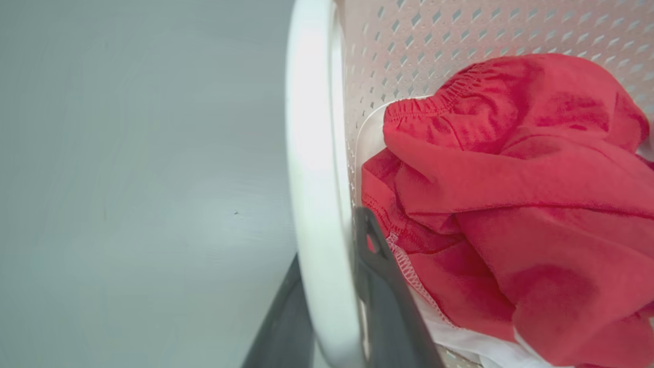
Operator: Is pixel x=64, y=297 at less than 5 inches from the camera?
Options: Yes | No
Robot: No
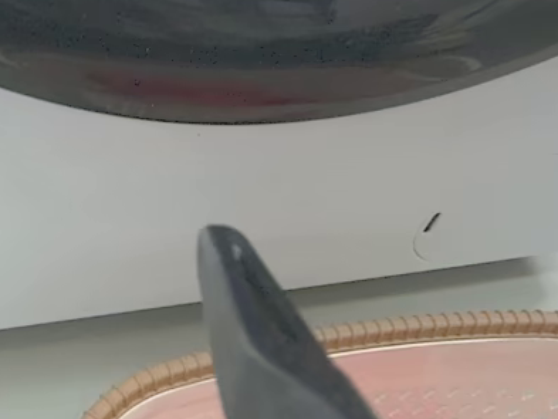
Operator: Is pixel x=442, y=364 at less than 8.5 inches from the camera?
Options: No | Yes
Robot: No
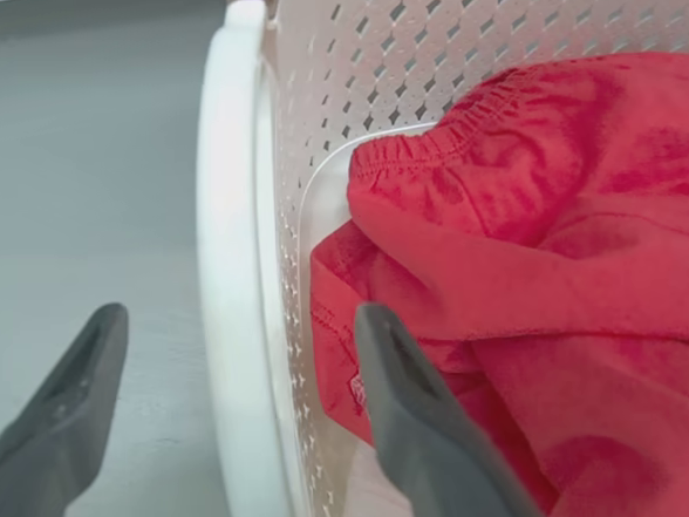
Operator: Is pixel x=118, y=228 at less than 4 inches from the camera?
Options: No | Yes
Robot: No
